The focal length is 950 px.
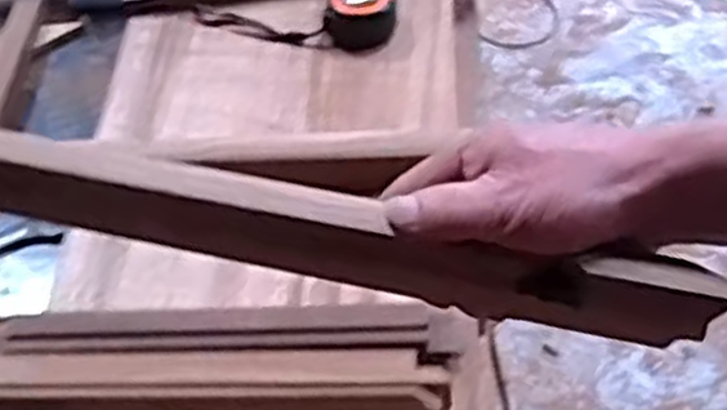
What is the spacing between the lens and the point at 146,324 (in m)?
0.609

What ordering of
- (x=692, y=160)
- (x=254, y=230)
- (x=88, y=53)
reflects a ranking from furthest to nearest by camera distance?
(x=88, y=53)
(x=254, y=230)
(x=692, y=160)

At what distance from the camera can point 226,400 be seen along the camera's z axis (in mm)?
581

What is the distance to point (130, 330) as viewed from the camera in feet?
1.992

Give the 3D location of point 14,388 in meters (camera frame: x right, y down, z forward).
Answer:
(-0.221, 0.116, 0.587)

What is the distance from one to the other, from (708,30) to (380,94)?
1463mm

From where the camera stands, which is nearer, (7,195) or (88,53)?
(7,195)

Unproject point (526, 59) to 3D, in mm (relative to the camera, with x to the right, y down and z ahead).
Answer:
(335, -296, 2023)

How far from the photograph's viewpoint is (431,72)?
814mm

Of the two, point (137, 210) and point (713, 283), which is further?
point (137, 210)

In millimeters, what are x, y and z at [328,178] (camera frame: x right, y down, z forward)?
(-26, -19, 702)

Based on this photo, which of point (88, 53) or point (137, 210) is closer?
point (137, 210)

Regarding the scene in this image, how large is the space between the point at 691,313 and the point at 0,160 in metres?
0.325

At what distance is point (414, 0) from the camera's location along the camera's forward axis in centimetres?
87.6

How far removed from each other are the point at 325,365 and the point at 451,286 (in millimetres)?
189

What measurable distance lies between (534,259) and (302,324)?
23.0cm

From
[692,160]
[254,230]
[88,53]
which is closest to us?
[692,160]

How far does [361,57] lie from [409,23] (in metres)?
0.057

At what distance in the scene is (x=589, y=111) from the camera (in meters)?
1.906

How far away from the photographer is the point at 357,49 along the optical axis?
2.773 ft

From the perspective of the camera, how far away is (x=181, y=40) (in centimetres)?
87.1

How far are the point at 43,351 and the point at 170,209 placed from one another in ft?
0.718

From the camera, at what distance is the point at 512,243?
1.339 feet
